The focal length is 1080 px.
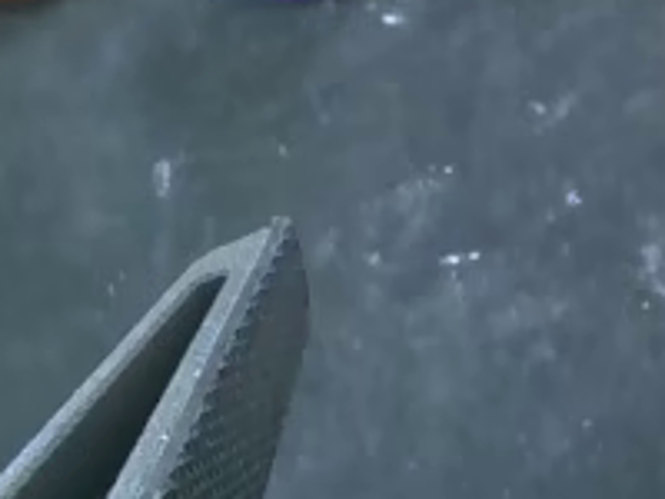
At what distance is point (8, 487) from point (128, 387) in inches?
0.54

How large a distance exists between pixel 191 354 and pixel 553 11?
259mm

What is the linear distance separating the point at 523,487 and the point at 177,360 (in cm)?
16.6

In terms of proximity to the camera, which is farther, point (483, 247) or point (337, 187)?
point (337, 187)

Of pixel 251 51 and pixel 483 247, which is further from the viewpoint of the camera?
pixel 251 51

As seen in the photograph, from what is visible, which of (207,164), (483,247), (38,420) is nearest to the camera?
(483,247)

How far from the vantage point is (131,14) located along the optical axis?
0.411 m

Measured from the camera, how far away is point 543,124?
1.041 ft

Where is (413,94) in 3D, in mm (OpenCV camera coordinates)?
(26, -48, 343)

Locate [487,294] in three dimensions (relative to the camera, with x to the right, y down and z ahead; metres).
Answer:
(0.042, 0.012, 0.292)

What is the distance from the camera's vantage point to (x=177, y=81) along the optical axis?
0.383 m

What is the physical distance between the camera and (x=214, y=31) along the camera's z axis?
39.0 centimetres

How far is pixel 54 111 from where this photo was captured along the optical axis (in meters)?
0.396

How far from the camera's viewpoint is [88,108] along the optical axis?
15.41 inches

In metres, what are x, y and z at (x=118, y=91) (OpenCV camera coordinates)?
(-0.067, -0.052, 0.391)

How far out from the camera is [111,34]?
1.340ft

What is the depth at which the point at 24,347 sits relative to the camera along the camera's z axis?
1.124 feet

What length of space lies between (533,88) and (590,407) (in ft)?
0.357

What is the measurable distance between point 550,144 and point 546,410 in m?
0.085

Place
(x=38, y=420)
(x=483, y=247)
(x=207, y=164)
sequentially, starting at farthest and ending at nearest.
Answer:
(x=207, y=164)
(x=38, y=420)
(x=483, y=247)

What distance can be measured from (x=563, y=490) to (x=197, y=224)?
0.145m

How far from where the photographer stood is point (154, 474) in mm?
95
